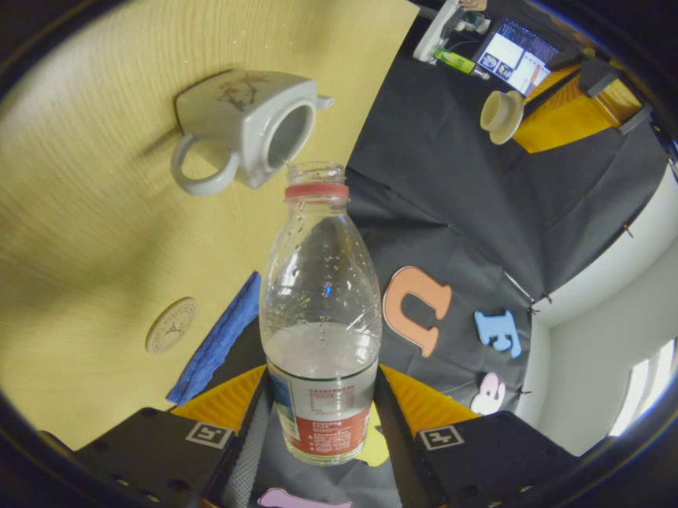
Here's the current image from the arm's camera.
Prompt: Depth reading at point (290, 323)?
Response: Depth: 3.9 inches.

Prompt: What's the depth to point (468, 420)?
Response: That's 2.6 inches.

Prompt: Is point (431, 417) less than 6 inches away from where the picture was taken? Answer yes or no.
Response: Yes

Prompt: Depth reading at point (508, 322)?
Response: Somewhere near 45.6 inches.

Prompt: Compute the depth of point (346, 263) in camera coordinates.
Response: About 4.1 inches from the camera.

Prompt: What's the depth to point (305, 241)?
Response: 4.1 inches.

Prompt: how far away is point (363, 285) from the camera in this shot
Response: About 4.1 inches from the camera.

